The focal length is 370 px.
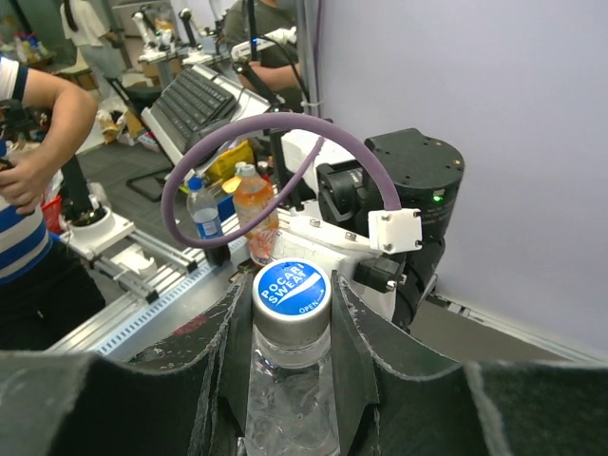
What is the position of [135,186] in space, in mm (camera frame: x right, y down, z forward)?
(-1292, -341, 2843)

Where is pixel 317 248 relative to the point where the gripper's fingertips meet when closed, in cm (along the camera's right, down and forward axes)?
(1.0, -1.2, 1.7)

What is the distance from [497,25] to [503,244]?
1.220 feet

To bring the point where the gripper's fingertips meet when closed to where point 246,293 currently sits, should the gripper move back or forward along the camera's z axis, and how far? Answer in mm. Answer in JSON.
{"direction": "back", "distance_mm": 26}

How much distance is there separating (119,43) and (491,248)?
3857mm

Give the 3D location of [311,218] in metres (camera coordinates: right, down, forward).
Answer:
(0.004, -0.006, 0.189)

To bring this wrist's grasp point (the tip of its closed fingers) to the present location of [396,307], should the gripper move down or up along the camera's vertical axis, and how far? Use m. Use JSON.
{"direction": "down", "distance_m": 0.030}

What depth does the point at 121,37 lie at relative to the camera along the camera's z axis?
3.437 metres

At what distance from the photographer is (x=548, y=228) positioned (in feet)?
2.028

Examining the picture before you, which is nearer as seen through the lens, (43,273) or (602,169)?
(602,169)

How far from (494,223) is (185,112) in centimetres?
64.8

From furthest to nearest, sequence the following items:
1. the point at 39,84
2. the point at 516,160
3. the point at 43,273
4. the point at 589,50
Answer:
the point at 43,273, the point at 39,84, the point at 516,160, the point at 589,50

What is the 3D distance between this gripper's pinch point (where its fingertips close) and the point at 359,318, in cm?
5.5

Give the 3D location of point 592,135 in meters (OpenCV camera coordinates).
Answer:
(0.401, -0.133, 0.512)

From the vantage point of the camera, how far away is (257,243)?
32.82 inches

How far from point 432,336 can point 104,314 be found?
715 millimetres

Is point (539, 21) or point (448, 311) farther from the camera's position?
point (448, 311)

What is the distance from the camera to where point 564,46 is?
1.572 ft

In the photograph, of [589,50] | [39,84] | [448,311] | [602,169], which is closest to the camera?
[589,50]

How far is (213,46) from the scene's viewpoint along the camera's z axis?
8.881 ft

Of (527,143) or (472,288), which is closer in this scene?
(527,143)

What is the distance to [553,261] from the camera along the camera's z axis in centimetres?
64.5

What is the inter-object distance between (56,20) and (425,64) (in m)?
4.417

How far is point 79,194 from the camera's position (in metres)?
0.956

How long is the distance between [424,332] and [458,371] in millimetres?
745

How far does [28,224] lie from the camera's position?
0.922m

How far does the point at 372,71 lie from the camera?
66.7cm
